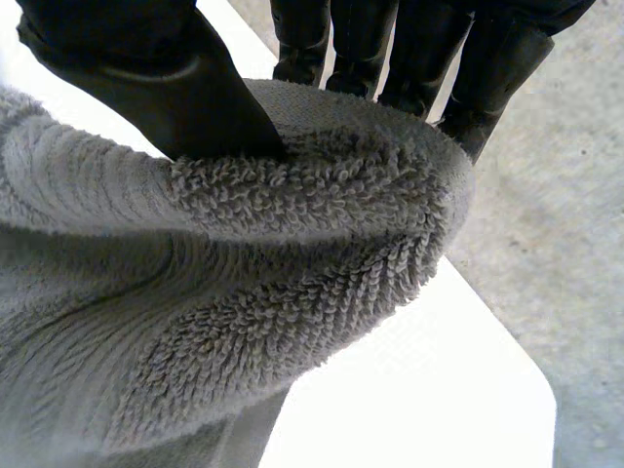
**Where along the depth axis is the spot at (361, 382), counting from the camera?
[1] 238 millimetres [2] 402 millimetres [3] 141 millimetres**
[2] 402 millimetres

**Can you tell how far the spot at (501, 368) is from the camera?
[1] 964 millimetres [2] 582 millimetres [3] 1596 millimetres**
[2] 582 millimetres

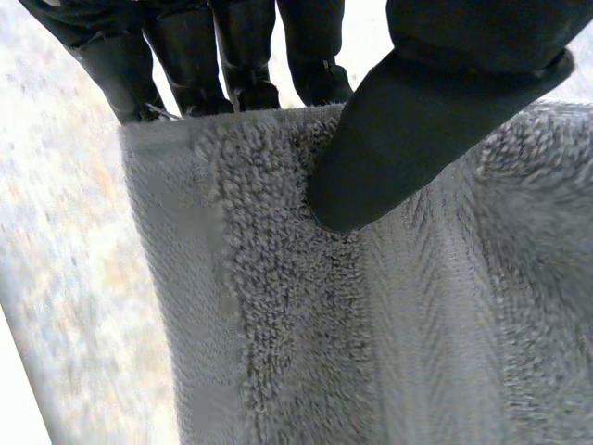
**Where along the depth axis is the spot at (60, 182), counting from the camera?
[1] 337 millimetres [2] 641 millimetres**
[2] 641 millimetres

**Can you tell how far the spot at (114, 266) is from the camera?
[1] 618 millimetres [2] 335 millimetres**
[1] 618 millimetres

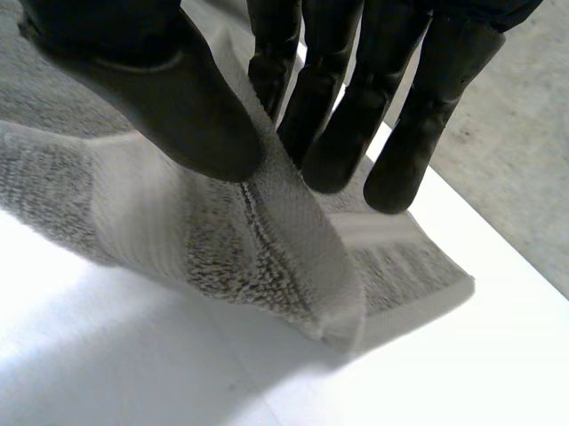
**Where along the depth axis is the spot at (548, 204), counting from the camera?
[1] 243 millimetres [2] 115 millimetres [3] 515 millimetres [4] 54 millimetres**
[3] 515 millimetres

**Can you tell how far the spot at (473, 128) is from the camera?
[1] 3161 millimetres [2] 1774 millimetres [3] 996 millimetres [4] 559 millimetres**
[4] 559 millimetres

